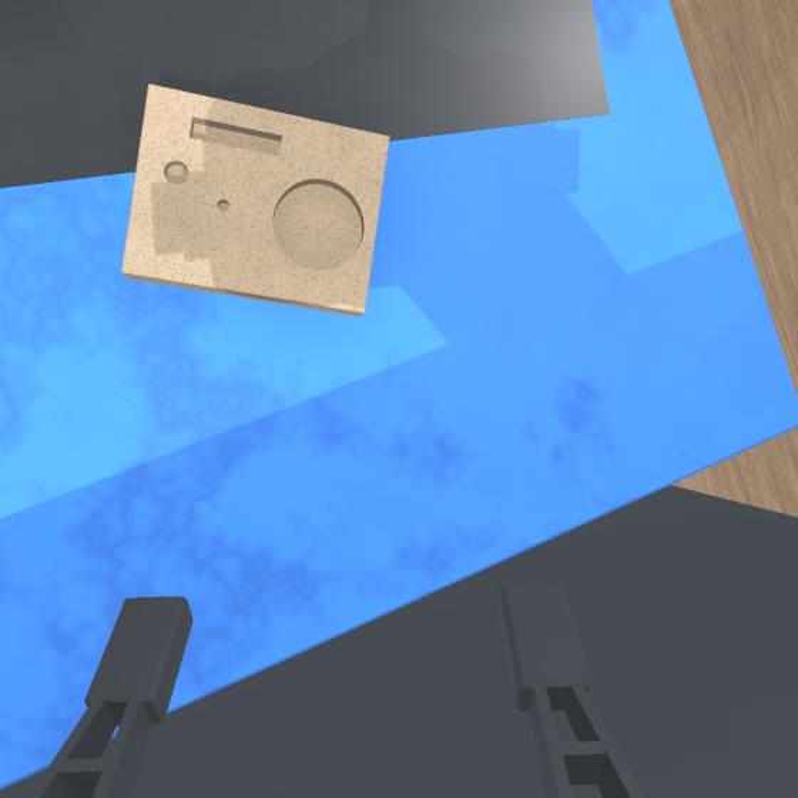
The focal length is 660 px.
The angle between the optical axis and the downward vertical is 11 deg.
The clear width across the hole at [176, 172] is 0.01 m.
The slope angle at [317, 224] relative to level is 0 deg.
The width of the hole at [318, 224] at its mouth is 0.04 m.
